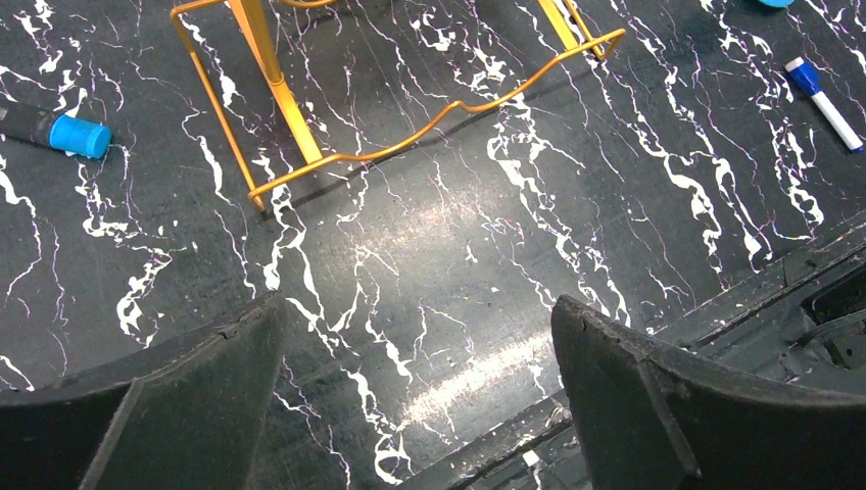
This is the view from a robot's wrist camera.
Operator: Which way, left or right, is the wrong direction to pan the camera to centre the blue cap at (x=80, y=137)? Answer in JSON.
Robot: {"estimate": "right"}
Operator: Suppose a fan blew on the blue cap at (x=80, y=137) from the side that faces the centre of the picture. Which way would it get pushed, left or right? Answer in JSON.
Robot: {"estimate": "left"}
